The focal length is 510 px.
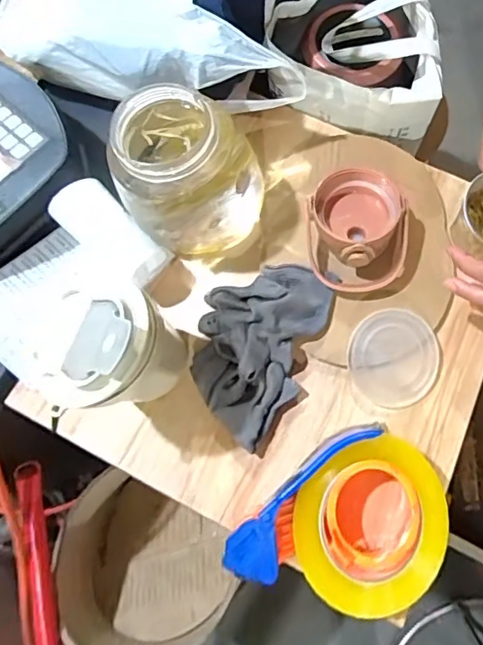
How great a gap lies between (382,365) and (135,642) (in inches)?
18.89

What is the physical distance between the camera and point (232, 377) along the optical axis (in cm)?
51.5

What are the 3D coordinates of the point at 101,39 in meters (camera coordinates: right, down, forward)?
(-0.139, -0.283, 0.493)

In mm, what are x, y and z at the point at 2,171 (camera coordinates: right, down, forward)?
(-227, -158, 543)

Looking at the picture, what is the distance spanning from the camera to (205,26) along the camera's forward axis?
43.1cm

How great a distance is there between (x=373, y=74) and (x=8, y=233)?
425 millimetres

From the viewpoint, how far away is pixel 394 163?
1.722 ft

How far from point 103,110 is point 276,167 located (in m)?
0.212

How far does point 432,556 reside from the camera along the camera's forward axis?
440 millimetres

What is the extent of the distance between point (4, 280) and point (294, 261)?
26.9cm

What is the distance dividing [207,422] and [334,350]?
0.434ft

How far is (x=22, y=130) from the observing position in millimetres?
522

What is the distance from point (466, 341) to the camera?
0.497 meters

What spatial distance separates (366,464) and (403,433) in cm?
5.7

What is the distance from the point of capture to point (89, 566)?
825 millimetres

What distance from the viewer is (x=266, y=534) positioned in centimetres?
45.7

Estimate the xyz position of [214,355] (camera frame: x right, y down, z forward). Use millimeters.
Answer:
(-17, 20, 521)

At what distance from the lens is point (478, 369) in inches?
19.40
